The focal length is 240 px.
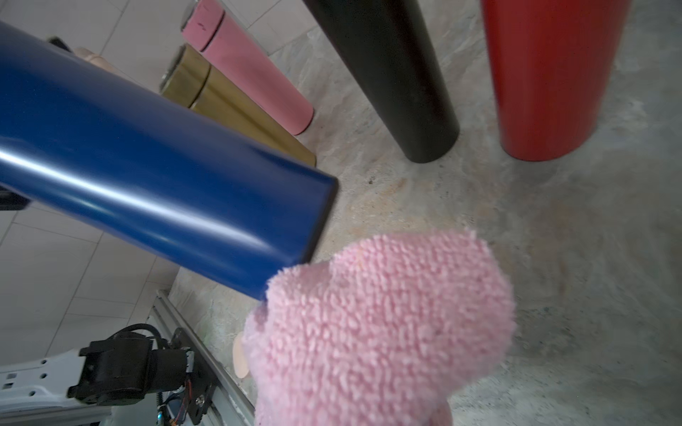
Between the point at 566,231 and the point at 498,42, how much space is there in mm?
149

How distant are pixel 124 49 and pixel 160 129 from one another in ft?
2.437

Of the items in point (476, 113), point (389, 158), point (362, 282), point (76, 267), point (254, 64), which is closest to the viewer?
point (362, 282)

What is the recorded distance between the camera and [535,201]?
0.698 feet

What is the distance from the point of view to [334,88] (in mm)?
480

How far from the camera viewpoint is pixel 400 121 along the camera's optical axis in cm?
23.9

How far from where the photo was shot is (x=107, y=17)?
21.59 inches

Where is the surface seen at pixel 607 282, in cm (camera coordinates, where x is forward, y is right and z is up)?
(17.1, 19.9, -3.8)

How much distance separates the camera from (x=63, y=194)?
90 mm

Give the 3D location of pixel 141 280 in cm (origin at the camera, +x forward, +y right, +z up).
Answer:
(66.3, -52.3, -14.2)

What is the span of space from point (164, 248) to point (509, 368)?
0.811ft

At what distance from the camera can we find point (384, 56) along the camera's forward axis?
0.181 metres

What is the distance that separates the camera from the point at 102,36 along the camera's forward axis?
548mm

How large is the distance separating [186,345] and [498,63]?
615 mm

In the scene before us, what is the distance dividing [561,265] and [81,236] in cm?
86.1

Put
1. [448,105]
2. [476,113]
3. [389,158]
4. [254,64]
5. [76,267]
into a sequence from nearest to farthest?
[448,105], [476,113], [389,158], [254,64], [76,267]

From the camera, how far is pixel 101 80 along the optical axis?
0.320 feet

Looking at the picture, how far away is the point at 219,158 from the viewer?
0.091 metres

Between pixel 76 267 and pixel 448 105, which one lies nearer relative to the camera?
pixel 448 105

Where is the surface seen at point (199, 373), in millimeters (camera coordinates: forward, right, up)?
(425, -232, -244)

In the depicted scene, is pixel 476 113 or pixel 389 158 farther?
pixel 389 158

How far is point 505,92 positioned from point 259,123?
281 millimetres

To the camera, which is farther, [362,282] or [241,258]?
[241,258]
